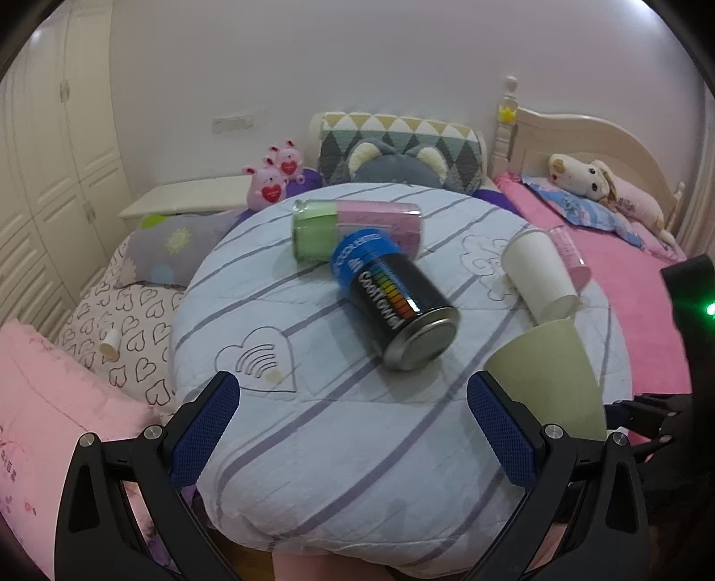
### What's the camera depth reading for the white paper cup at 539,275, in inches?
8.7 inches

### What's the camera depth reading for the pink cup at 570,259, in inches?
9.5 inches

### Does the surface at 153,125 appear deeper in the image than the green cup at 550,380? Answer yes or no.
yes

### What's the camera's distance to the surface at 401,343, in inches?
6.6 inches

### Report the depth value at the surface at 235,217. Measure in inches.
35.5 inches

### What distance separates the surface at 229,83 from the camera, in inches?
36.5 inches

